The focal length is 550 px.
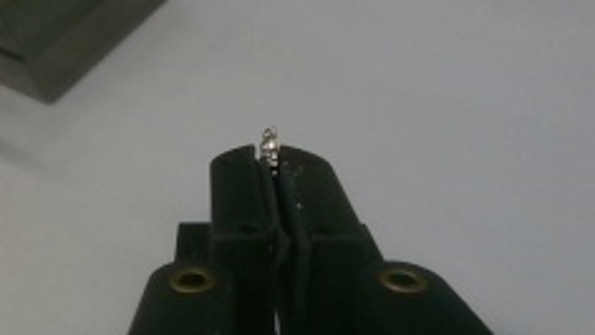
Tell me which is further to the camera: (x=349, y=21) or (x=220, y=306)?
(x=349, y=21)

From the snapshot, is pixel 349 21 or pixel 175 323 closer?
pixel 175 323

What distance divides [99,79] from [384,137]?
0.179m

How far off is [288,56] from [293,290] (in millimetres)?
267

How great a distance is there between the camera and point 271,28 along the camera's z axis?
35.3cm

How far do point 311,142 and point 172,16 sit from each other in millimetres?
154

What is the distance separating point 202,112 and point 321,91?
67 mm

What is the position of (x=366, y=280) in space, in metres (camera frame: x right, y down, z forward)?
(0.009, 0.015, 0.073)

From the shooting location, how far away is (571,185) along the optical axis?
0.868 feet

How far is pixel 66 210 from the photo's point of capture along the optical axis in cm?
26.8

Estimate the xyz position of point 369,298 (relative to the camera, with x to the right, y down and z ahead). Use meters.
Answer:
(0.009, 0.016, 0.070)

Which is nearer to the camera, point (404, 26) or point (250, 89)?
point (250, 89)

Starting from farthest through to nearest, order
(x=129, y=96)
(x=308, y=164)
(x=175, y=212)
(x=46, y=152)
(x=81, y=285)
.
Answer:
1. (x=129, y=96)
2. (x=46, y=152)
3. (x=175, y=212)
4. (x=81, y=285)
5. (x=308, y=164)

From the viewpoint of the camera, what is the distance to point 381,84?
31.4 centimetres

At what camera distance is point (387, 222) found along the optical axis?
256 mm

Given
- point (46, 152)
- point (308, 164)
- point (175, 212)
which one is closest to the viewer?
point (308, 164)

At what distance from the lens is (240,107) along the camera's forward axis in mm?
309

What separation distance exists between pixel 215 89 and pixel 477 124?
14.2cm

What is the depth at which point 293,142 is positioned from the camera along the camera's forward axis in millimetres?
290

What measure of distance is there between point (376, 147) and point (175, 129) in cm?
10.9

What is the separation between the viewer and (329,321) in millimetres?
80

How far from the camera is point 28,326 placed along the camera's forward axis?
22.9 centimetres

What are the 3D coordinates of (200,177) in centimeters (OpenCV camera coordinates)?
(-5.0, 0.5, 27.8)
